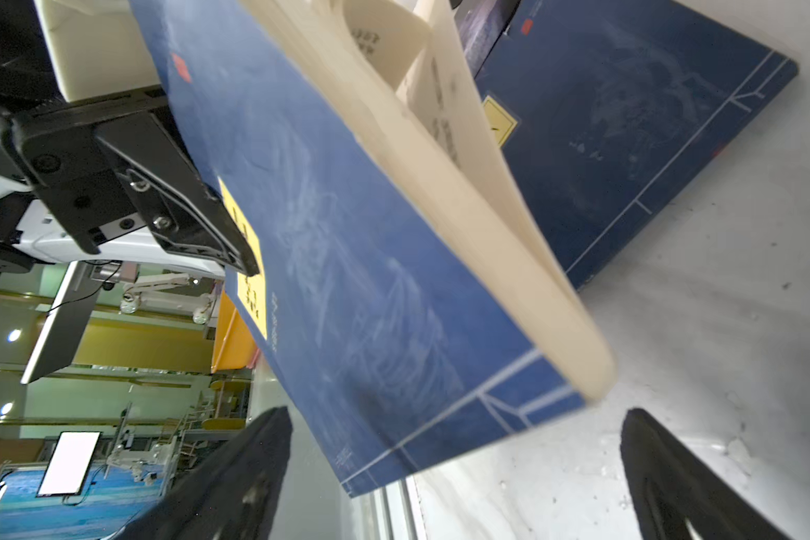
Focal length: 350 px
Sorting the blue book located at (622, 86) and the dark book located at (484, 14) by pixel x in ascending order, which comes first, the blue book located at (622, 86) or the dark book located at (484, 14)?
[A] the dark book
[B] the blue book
A
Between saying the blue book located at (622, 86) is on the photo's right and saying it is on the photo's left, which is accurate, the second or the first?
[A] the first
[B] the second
A
